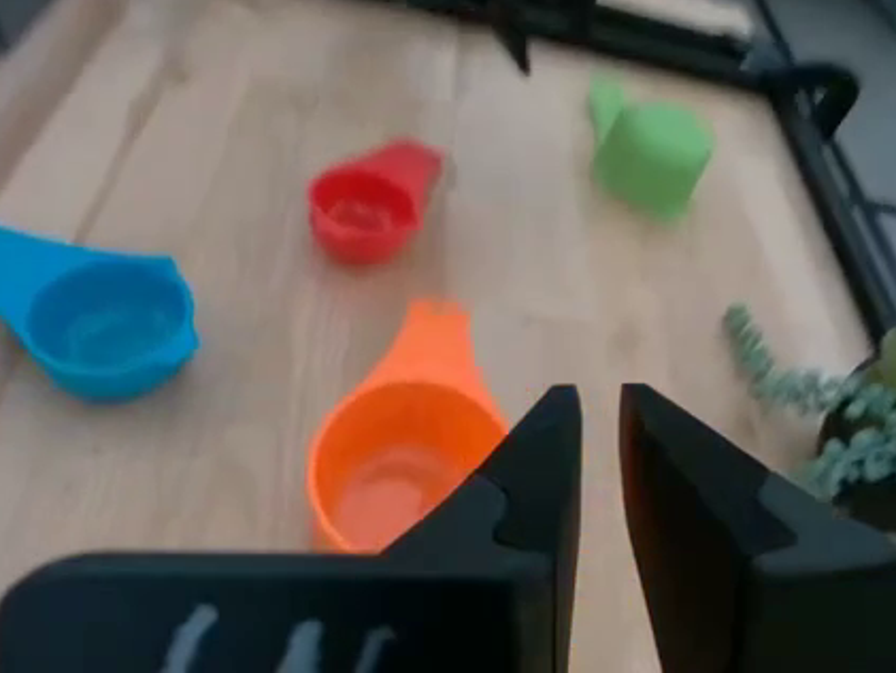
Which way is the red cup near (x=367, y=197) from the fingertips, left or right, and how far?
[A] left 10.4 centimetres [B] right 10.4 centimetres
A
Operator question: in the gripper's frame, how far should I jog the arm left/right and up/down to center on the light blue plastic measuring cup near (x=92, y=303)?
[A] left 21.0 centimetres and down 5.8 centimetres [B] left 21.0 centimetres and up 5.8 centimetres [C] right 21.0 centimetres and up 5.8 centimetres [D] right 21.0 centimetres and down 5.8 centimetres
A
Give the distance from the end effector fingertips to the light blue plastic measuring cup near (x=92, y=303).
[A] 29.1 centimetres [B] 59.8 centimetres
A
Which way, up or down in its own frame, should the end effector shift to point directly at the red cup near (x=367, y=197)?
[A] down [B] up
A
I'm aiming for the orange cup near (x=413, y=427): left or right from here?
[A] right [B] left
B
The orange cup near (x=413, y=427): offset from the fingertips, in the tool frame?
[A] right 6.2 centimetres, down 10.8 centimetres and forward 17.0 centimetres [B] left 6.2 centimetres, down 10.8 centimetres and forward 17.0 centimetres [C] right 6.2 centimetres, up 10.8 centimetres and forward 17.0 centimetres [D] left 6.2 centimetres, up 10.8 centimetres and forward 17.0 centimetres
B
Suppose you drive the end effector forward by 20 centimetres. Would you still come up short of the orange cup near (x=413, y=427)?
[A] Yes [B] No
B
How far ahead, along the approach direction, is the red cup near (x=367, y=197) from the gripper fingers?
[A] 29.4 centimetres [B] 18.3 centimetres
A
